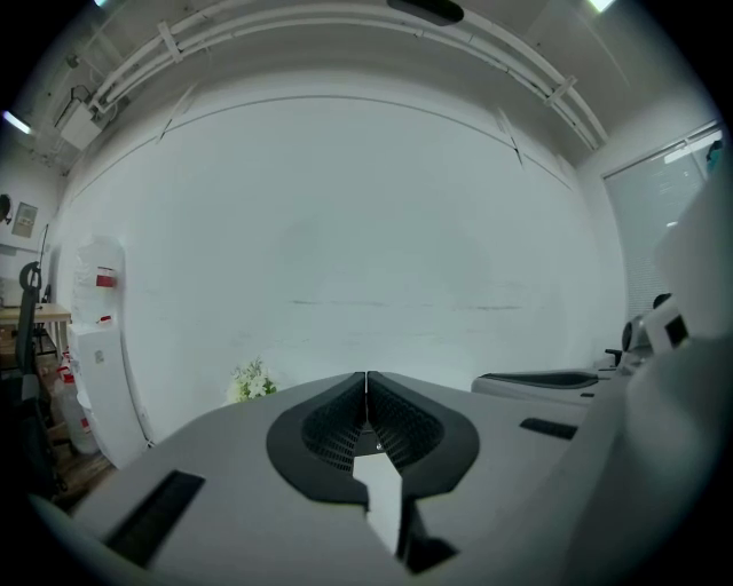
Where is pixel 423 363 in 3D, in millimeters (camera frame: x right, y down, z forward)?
(208, 264, 586)

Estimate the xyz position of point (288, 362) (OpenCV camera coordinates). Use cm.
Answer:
(-26.2, 24.0, 53.0)

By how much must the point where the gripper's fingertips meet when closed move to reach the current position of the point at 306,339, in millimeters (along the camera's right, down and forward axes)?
(-204, 106, 432)

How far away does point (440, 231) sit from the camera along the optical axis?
0.619 metres

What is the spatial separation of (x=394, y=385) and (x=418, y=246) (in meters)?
0.587

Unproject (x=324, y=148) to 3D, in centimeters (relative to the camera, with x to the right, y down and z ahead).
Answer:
(-16.9, -58.7, 58.0)

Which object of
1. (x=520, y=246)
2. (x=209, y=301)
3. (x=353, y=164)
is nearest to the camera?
(x=209, y=301)

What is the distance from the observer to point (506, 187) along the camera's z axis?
692 mm

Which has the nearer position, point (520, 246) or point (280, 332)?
point (280, 332)

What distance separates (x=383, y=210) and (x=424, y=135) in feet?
1.661

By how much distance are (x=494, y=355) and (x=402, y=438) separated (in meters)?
0.803

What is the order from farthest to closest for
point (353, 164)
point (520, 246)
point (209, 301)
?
1. point (520, 246)
2. point (353, 164)
3. point (209, 301)

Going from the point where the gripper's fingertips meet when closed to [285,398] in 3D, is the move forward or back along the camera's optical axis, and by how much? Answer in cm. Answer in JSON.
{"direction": "back", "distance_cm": 4.0}

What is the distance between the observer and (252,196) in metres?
0.538

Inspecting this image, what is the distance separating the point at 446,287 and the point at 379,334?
0.301 metres

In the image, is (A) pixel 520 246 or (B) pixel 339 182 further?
(A) pixel 520 246

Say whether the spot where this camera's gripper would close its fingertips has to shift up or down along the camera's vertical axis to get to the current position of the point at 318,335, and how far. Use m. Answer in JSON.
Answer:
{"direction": "down", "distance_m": 0.094}

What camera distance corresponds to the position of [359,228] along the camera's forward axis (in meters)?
0.581

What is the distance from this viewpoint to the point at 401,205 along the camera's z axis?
60.5 centimetres

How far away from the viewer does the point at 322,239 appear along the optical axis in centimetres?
56.3

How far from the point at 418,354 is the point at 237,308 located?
65.6 centimetres

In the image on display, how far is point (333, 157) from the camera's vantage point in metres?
0.583

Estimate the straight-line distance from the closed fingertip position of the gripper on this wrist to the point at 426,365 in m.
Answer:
0.568

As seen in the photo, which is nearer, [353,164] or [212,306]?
[212,306]

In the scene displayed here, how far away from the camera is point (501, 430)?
0.134ft

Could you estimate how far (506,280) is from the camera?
0.652 m

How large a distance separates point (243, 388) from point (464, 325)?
75.0 cm
